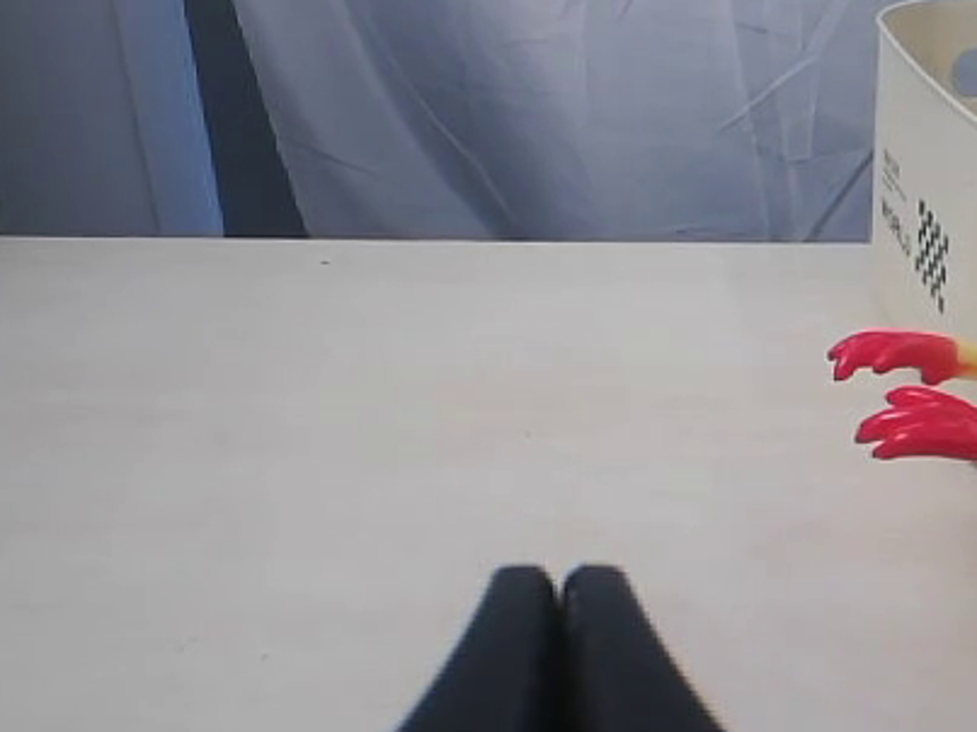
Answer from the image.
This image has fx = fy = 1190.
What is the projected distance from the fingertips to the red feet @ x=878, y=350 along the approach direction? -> 26.4 centimetres
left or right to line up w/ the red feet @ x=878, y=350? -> right
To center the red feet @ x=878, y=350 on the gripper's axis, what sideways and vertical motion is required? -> 10.6 centimetres to the right, 7.1 centimetres down
